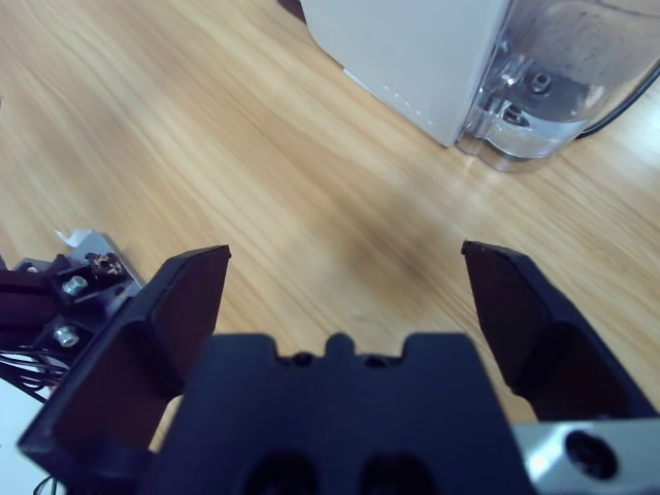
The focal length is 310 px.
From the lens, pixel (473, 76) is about 17.7 cm away.
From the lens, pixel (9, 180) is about 32.6 cm away.
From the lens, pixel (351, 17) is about 21.8 cm away.
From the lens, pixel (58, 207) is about 30.8 cm away.
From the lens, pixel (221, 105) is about 29.9 cm away.
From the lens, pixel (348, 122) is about 27.6 cm away.
